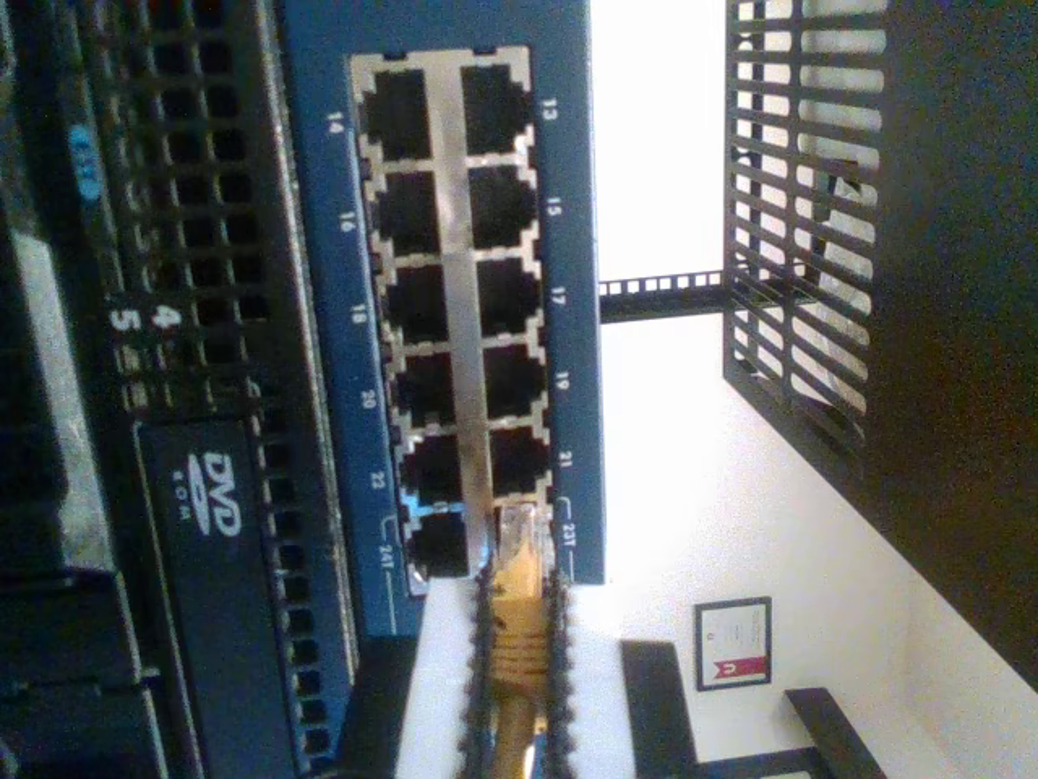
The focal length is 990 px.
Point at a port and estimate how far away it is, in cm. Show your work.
Position in the image: (510, 291)
Endpoints: (506, 258), (512, 333)
Size in the image = √((512 − 506)² + (333 − 258)²) = 75 px
Physical size ≈ 1.2 cm
Distance = focal length × physical size / size in the image = 990 × 1.2 / 75 = 15.8 cm
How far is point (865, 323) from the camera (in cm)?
40.3
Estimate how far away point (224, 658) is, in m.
0.156
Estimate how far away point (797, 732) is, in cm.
307.2
